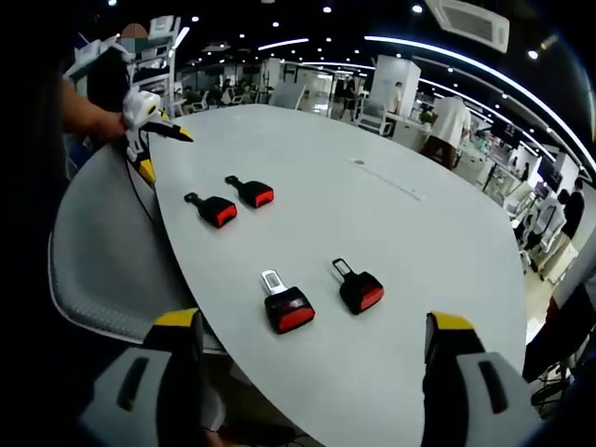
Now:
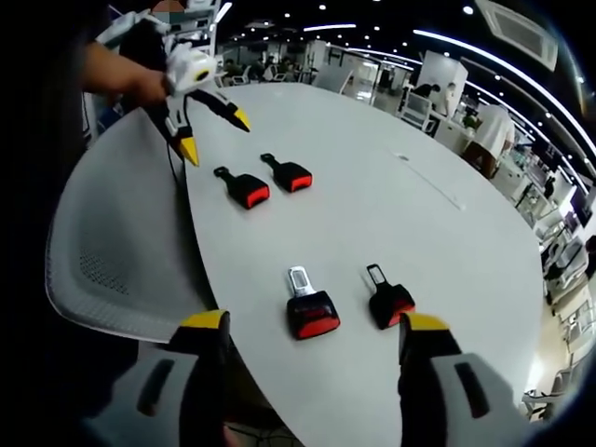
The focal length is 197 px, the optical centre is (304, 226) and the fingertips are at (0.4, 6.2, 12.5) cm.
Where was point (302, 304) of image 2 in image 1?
[277, 300]
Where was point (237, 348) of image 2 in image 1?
[225, 349]
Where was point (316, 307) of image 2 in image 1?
[290, 302]
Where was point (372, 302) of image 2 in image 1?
[342, 291]
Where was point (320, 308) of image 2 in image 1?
[294, 302]
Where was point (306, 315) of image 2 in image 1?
[282, 309]
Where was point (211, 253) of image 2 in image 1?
[190, 268]
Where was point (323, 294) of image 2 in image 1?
[295, 290]
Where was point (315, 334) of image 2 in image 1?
[294, 327]
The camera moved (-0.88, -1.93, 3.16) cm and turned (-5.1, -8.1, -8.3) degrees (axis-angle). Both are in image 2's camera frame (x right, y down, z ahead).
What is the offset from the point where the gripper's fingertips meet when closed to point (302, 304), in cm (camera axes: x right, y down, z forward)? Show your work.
In image 1: (277, 300)
Lens distortion: small
Corrected for the turn = (277, 300) rotated by (5.1, 8.1, 8.3) degrees = (297, 277)
Parallax in y = 277 - 304 = -27 px
Pixels from centre = 277 - 226 = 51 px
Depth = (focal length × move down - pixels from centre × move ahead) / parallax = (197 × (-1.93) - 51 × 3.16) / (-27) = (-380.21 - 161.16) / (-27) = -541.37 / (-27) = 20.1 cm
Right of the camera ≈ -0.3 cm
Down from the camera ≈ 8.3 cm
From the fingertips = (right, down, depth) - fingertips = (-0.3, 8.3, 20.1) - (0.4, 6.2, 12.5) = (-0.7, 2.1, 7.6) cm
Between the fingers? no
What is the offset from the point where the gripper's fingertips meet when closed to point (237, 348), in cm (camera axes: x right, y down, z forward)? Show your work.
In image 1: (225, 349)
Lens distortion: large, but it mostly cancels out here
Corrected for the turn = (225, 349) rotated by (5.1, 8.1, 8.3) degrees = (245, 311)
Parallax in y = 311 - 348 = -37 px
Pixels from centre = 311 - 226 = 85 px
Depth = (focal length × move down - pixels from centre × move ahead) / parallax = (197 × (-1.93) - 85 × 3.16) / (-37) = (-380.21 - 268.6) / (-37) = -648.81 / (-37) = 17.5 cm
Right of the camera ≈ -7.3 cm
Down from the camera ≈ 13.3 cm
From the fingertips = (right, down, depth) - fingertips = (-7.3, 13.3, 17.5) - (0.4, 6.2, 12.5) = (-7.7, 7.1, 5.0) cm
Between the fingers? no
